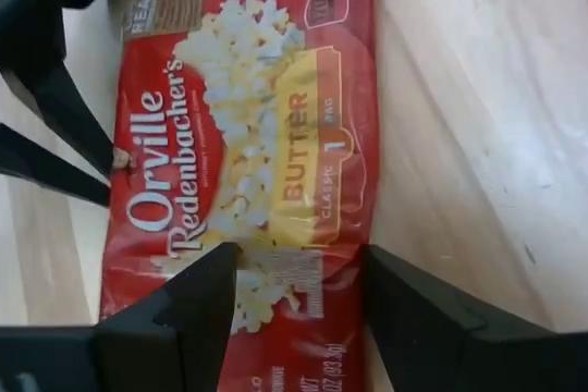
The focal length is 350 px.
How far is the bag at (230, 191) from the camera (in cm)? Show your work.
Real size ≈ 8.5 cm
Edge pixels: (111, 184), (374, 200)
Size in pixels = sqrt((374 - 111)^2 + (200 - 184)^2) = 263 px
Distance from the camera = focal length * real size / size in pixels = 350 * 8.5 / 263 = 11.3 cm
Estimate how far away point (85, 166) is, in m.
0.161
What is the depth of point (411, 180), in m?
0.106
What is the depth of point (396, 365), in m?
0.081
